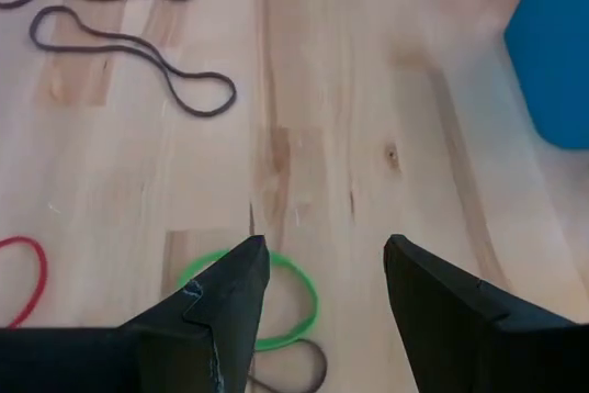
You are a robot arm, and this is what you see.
For pointing at the blue bin at <578, 37>, the required shift in the wrist image is up.
Looking down the gripper's axis, the fingertips are behind the blue bin at <578, 37> by 11.2 cm.
Seen from the wrist camera, the blue bin at <578, 37> is offset from the fingertips by 14.0 cm right.
